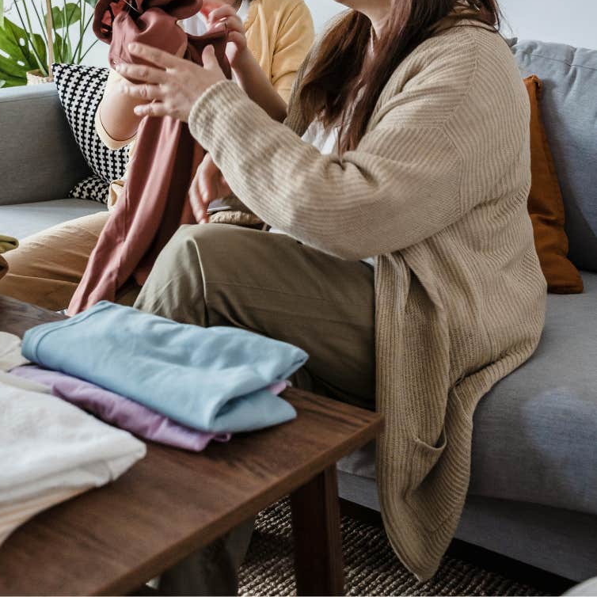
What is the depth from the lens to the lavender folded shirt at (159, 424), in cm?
102.3
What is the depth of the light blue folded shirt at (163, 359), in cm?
107.7
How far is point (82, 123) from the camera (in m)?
2.576
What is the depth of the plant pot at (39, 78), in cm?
312.9
